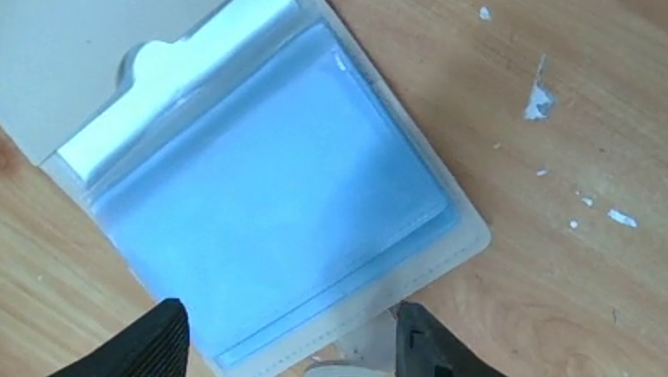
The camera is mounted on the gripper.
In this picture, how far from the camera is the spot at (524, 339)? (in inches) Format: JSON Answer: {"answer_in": 8.8}
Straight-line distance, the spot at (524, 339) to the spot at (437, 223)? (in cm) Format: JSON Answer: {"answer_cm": 4.8}
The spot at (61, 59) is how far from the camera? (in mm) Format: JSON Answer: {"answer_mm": 217}
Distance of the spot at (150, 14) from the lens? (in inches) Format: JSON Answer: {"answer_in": 8.2}
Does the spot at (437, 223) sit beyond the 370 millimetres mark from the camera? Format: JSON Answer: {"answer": false}
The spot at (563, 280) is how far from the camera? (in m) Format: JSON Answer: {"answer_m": 0.216}
